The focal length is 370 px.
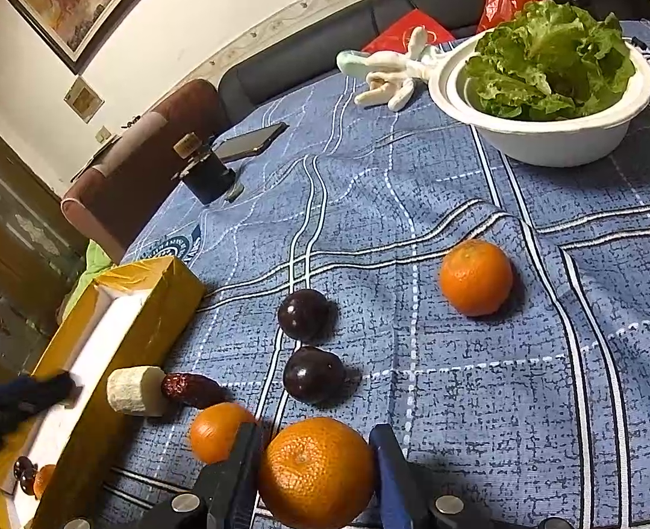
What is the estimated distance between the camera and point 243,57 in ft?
5.305

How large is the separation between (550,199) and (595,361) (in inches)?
3.98

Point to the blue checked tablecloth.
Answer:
(647, 342)

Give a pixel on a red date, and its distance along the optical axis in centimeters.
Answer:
[193,389], 19.0 centimeters

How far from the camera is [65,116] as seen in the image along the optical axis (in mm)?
2100

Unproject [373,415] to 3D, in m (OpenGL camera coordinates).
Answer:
(0.021, -0.063, -0.146)

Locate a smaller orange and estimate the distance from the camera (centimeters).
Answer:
(217, 430), 14.5 centimeters

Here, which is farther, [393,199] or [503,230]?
[393,199]

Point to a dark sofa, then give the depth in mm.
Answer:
[317,50], 1281 mm

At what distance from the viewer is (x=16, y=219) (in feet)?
7.746

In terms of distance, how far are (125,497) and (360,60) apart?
48.7 centimetres

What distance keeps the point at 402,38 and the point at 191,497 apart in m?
1.203

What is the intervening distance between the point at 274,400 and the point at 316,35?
1473 millimetres

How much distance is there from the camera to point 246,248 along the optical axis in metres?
0.301

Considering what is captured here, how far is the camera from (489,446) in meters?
0.113

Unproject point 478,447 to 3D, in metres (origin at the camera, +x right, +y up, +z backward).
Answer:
(0.057, -0.064, -0.114)

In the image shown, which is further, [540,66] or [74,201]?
[74,201]

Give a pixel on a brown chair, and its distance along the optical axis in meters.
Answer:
[135,174], 1.346 meters

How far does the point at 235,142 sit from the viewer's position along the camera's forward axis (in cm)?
59.4

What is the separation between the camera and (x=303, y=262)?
0.242m

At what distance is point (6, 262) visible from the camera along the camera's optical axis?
7.332 ft

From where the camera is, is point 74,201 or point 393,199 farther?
point 74,201
